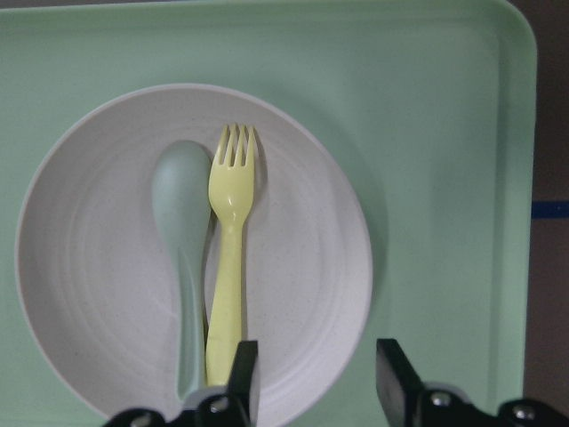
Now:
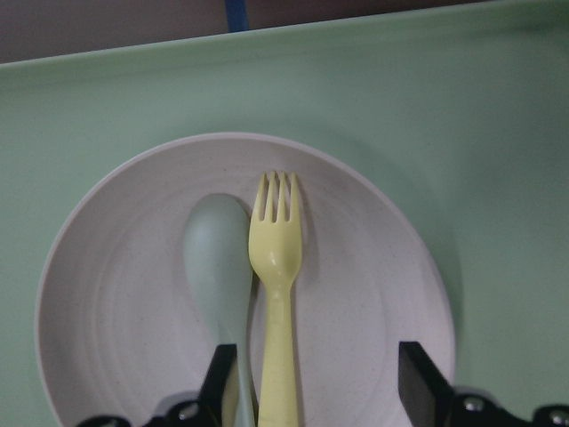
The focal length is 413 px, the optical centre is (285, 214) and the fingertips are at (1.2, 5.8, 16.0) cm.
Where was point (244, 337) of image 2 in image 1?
[199, 266]
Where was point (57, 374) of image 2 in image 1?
[32, 291]
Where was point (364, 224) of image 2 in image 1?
[310, 176]
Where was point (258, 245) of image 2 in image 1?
[217, 187]
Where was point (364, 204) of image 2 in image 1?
[309, 157]
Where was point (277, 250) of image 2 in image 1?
[233, 192]
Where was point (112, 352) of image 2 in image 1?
[83, 276]
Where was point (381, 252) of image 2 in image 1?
[322, 200]
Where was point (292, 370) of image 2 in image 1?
[239, 297]
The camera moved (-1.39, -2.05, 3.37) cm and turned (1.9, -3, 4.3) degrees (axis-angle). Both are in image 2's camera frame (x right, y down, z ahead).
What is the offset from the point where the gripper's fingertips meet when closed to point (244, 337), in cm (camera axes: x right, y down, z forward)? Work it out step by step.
Same point in image 1: (199, 266)
Lens distortion: small
With the camera's turn undone = (199, 266) rotated by (-1.9, 3, -4.3) degrees = (226, 285)
Shift in y = 285 - 337 = -52 px
Pixels from centre = 285 - 214 = 71 px
Depth = (focal length * move down - pixels from centre * move ahead) / shift = (413 * (-2.05) - 71 * 3.37) / (-52) = (-846.65 - 239.27) / (-52) = -1085.92 / (-52) = 20.9 cm
Right of the camera = (x - centre x) * depth / focal length = (244 - 285) * 20.9 / 413 = -2.1 cm
Down from the camera = (y - centre y) * depth / focal length = (337 - 214) * 20.9 / 413 = 6.2 cm
Offset = (right, down, depth) - fingertips = (-2.1, 6.2, 20.9) - (1.2, 5.8, 16.0) = (-3.3, 0.4, 4.9) cm
Between the fingers? no
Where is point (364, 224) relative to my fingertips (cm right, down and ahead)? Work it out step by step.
Same point in image 1: (310, 176)
Lens distortion: small
With the camera's turn undone = (310, 176) rotated by (-1.9, 3, -4.3) degrees = (329, 187)
Shift in y = 187 - 224 = -37 px
Pixels from centre = 187 - 214 = -27 px
Depth = (focal length * move down - pixels from centre * move ahead) / shift = (413 * (-2.05) - (-27) * 3.37) / (-37) = (-846.65 - (-90.99)) / (-37) = -755.66 / (-37) = 20.4 cm
Right of the camera = (x - centre x) * depth / focal length = (364 - 285) * 20.4 / 413 = 3.9 cm
Down from the camera = (y - centre y) * depth / focal length = (224 - 214) * 20.4 / 413 = 0.5 cm
Offset = (right, down, depth) - fingertips = (3.9, 0.5, 20.4) - (1.2, 5.8, 16.0) = (2.7, -5.3, 4.4) cm
Between the fingers? no
